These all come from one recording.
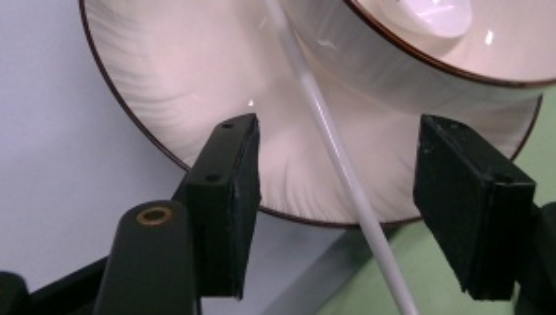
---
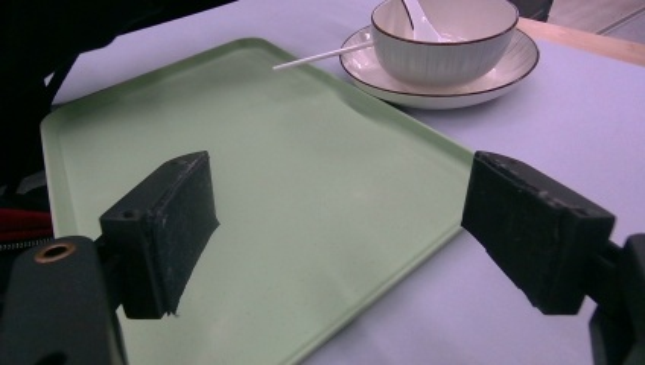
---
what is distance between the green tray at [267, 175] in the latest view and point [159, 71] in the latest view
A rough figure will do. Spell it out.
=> Twenty-four centimetres
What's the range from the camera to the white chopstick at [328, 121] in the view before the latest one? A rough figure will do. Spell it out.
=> Thirteen centimetres
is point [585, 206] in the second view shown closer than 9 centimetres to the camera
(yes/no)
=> Yes
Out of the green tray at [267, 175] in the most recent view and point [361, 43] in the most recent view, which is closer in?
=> The green tray at [267, 175] in the most recent view
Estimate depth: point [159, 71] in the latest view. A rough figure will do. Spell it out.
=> Forty centimetres
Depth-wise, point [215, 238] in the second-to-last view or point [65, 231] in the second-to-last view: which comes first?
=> Point [215, 238] in the second-to-last view
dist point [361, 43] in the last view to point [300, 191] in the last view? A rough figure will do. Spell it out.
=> Twenty-one centimetres
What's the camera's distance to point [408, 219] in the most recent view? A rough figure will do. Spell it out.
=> Twenty-one centimetres
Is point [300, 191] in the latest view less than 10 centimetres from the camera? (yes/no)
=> No
